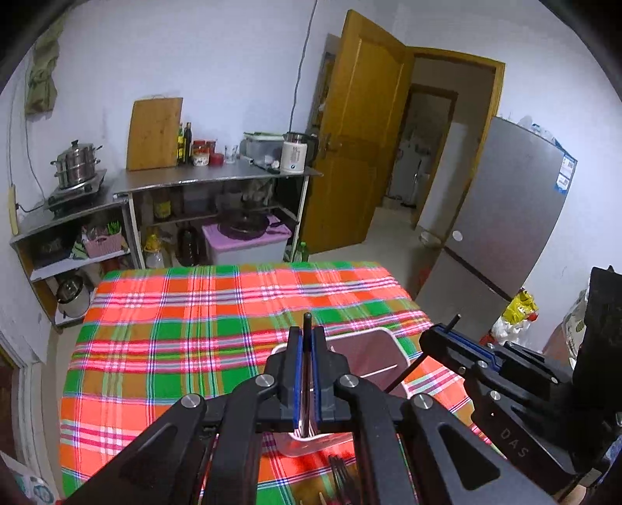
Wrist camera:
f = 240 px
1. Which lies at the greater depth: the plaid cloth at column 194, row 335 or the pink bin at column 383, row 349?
the plaid cloth
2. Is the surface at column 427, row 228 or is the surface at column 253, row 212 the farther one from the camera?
the surface at column 427, row 228
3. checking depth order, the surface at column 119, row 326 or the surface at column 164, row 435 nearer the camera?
the surface at column 164, row 435
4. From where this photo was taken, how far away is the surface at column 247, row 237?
~1392 mm
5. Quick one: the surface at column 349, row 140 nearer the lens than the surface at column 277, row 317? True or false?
false
